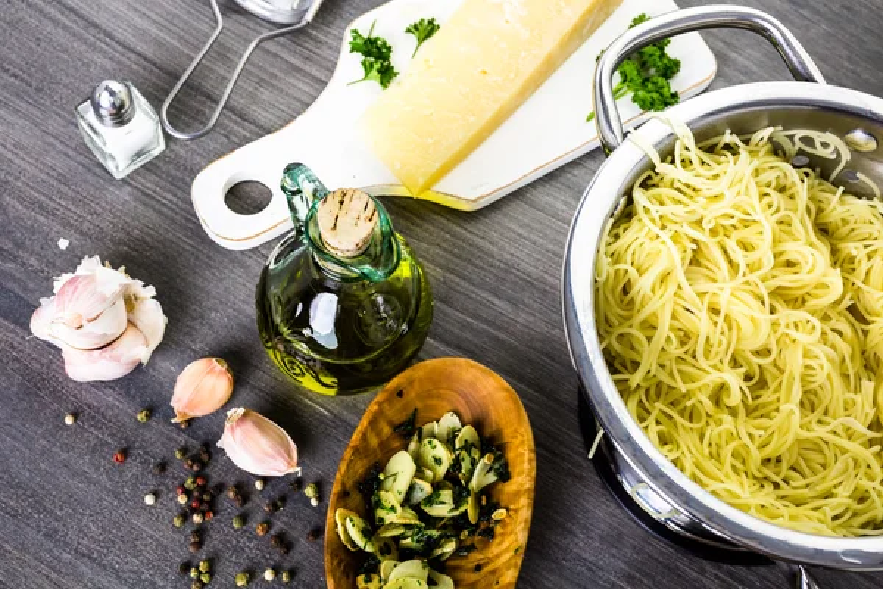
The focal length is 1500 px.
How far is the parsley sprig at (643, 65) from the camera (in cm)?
72.2
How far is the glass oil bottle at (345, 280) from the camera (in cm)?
66.5
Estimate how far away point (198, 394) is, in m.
0.696
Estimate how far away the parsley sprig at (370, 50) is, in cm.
72.9
